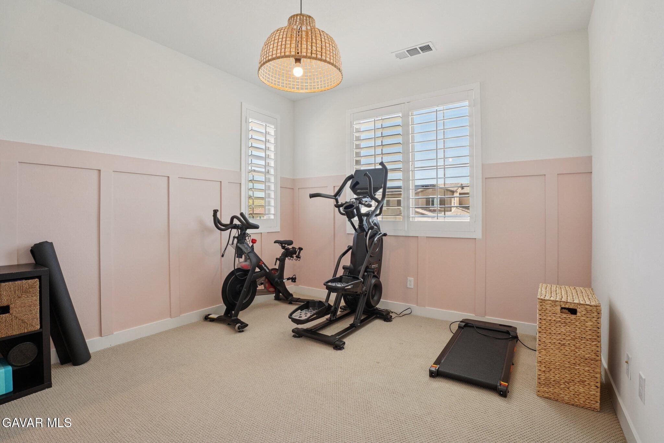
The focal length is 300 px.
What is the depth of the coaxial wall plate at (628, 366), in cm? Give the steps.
Edge pixels: (627, 353), (627, 378)
Physical span: about 12.8 cm
Span in the image = 378 - 353 = 25 px
Distance from the camera = focal length * physical span / span in the image = 300 * 12.8 / 25 = 153.6 cm
